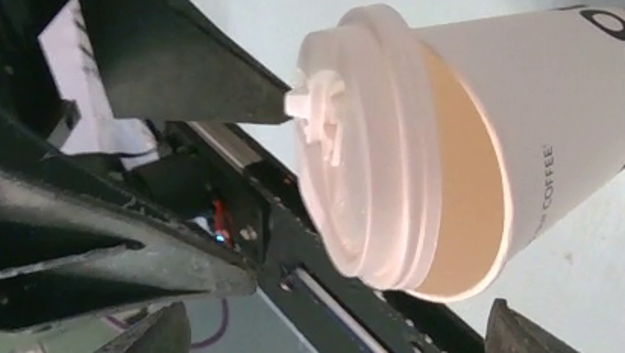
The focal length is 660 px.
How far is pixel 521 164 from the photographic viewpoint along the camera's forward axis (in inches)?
7.13

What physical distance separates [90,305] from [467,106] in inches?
5.03

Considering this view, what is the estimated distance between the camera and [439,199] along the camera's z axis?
0.178 meters

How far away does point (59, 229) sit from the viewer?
187 mm

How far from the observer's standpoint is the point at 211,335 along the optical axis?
0.783 metres

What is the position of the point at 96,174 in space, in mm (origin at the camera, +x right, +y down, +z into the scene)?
(-59, 0, 182)

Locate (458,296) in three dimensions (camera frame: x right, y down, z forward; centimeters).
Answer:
(4.4, 3.6, 19.2)

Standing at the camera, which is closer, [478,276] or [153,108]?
[478,276]

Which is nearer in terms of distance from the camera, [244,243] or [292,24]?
[292,24]

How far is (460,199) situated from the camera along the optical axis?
17.8cm

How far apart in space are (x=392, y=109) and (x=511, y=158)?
0.117ft

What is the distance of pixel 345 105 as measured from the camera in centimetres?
19.5

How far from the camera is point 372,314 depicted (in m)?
0.460

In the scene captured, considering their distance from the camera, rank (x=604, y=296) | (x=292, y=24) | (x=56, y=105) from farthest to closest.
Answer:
(x=292, y=24) → (x=604, y=296) → (x=56, y=105)

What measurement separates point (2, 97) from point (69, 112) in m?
0.040

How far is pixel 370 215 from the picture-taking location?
0.614ft

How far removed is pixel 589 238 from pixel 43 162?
22.7 cm

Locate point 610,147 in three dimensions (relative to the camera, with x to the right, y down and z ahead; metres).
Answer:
(0.097, -0.009, 0.211)

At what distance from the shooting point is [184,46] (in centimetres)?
25.4

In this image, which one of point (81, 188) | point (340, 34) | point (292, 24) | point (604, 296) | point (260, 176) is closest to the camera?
point (81, 188)

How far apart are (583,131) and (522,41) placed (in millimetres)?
33

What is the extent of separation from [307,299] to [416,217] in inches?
14.41

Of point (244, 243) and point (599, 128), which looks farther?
point (244, 243)
